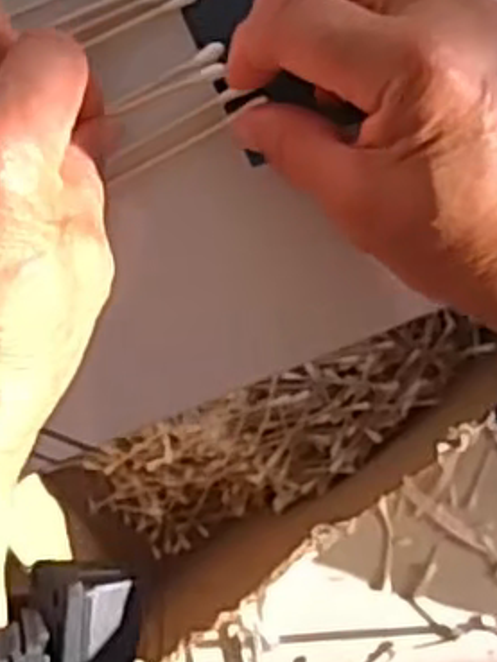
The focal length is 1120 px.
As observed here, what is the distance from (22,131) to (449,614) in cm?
67.5

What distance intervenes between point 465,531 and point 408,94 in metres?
0.62

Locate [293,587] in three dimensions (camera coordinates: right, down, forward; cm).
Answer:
(3.3, 19.0, 85.9)

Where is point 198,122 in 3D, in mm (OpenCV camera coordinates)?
(-16, -65, 343)

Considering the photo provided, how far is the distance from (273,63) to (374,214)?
0.161 ft

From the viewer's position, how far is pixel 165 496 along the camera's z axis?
81.3 cm

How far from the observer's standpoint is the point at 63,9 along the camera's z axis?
33.0 centimetres

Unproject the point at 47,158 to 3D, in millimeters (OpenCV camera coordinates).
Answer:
(-50, -43, 273)

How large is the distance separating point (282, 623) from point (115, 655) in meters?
0.56

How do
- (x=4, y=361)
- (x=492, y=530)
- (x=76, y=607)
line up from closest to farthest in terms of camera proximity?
(x=4, y=361) → (x=76, y=607) → (x=492, y=530)

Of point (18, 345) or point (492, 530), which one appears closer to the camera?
point (18, 345)

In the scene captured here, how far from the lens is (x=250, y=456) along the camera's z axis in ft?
2.46

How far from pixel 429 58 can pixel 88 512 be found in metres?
0.60

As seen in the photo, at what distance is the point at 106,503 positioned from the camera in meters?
0.82

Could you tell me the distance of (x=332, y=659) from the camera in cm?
86.0

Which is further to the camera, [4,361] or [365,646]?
[365,646]

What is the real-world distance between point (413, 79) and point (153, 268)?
143 millimetres

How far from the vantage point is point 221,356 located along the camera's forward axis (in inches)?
15.29

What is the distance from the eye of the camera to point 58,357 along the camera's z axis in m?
0.29

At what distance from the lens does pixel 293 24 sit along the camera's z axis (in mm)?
288

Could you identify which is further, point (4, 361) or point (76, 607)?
point (76, 607)

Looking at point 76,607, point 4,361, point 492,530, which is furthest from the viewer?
point 492,530

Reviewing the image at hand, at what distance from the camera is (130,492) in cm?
81.5
